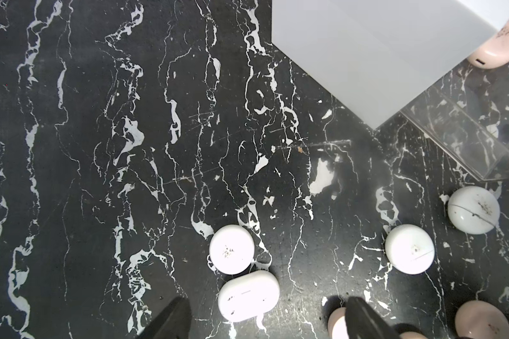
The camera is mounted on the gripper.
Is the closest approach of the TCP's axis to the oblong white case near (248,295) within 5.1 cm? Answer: Nope.
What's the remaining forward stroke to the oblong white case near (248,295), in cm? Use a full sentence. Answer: In the pointing direction, the distance still to close between the jaws and the oblong white case near (248,295) is 9.0 cm.
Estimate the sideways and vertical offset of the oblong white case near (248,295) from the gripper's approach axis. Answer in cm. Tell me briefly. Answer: Move 2.2 cm left and 10.6 cm down.
